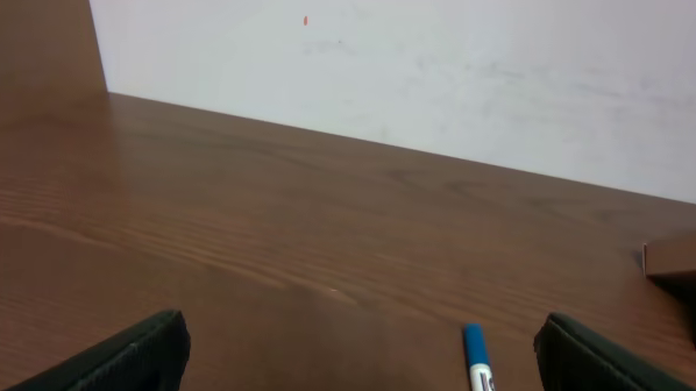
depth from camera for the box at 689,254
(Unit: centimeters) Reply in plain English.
The camera is 36.4 cm from the box at 689,254.

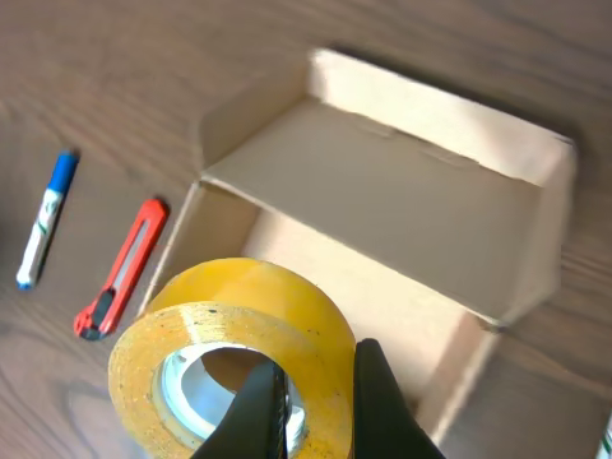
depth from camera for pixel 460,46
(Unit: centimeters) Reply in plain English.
The camera is 31.3 cm from pixel 460,46.

